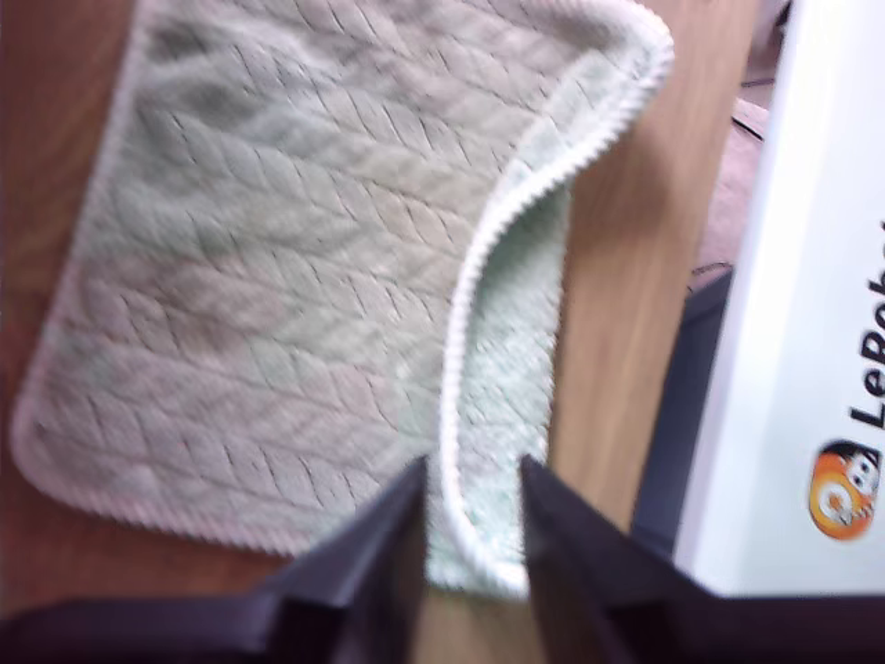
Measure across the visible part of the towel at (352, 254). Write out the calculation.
Physical size: about 21.3 cm
Edge pixels: (90, 183), (558, 311)
Size in the image = sqrt((558 - 90)^2 + (311 - 183)^2) = 485 px
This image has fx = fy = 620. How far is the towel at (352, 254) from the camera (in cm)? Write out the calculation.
Depth = focal length * physical size / size in the image = 620 * 21.3 / 485 = 27.2 cm
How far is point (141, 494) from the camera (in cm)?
25.5
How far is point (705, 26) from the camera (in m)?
0.34
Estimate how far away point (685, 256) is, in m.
0.31
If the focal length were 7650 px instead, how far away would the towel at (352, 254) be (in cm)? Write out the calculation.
Depth = focal length * physical size / size in the image = 7650 * 21.3 / 485 = 336.0 cm
